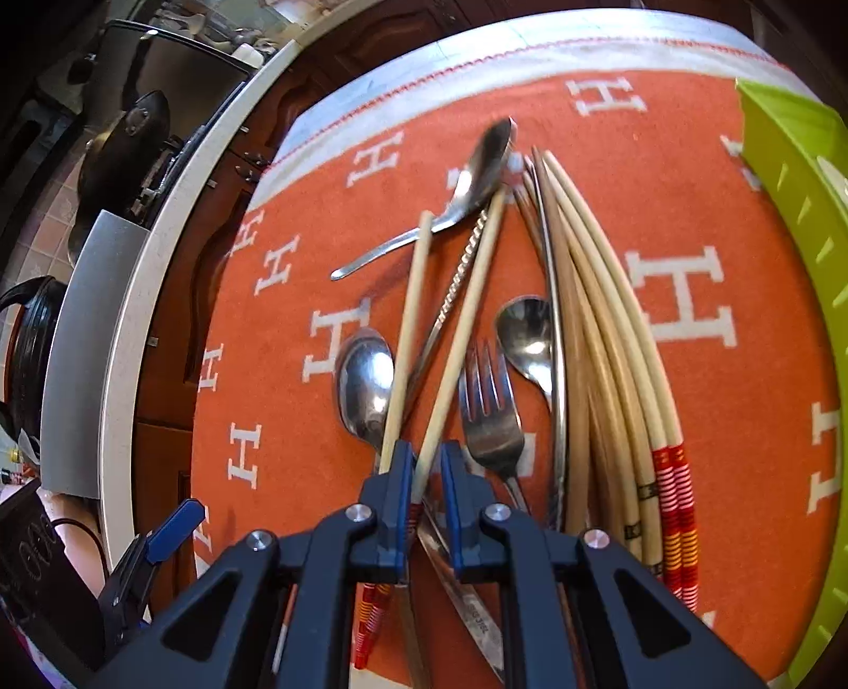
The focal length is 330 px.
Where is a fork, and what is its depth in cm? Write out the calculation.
Location: (491, 408)
Edges: (464, 434), (520, 424)
Span in the image = sqrt((520 - 464)**2 + (434 - 424)**2) = 57 px
True span ~ 2.0 cm
Depth = focal length * true span / span in the image = 330 * 2.0 / 57 = 11.6 cm
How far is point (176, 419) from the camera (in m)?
0.303
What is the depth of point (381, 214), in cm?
18.7
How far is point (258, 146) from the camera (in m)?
0.401
